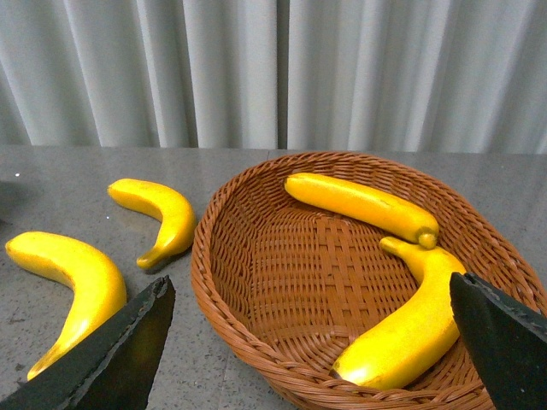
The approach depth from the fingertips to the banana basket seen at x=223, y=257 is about 6.4 in.
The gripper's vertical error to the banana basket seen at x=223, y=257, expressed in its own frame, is 4.7 in down.
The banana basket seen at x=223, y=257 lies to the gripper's left.
